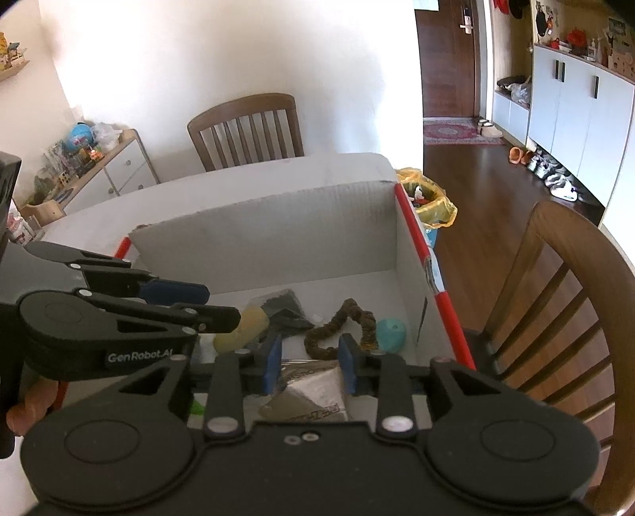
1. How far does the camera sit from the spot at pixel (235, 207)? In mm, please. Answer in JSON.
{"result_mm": 257}
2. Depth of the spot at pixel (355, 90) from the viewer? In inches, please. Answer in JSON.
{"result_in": 40.1}
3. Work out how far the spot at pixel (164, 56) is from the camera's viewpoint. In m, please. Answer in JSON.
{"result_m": 0.871}
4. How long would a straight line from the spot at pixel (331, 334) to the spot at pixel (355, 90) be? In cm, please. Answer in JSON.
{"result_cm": 110.0}
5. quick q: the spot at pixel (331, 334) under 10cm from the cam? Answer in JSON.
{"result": false}
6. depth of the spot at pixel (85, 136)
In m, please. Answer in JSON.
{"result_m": 0.973}
